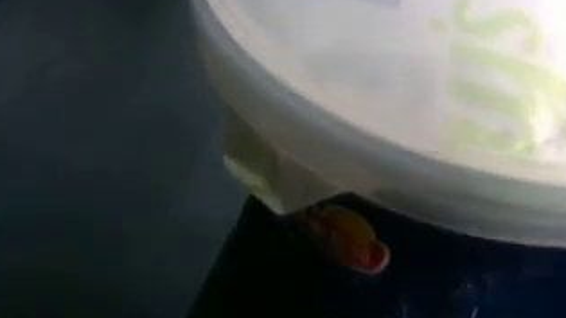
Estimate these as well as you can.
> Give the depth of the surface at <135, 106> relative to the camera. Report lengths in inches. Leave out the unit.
12.7
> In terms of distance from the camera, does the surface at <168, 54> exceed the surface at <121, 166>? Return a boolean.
True
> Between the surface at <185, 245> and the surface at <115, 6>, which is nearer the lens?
surface at <185, 245>
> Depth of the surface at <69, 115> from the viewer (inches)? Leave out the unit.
12.6
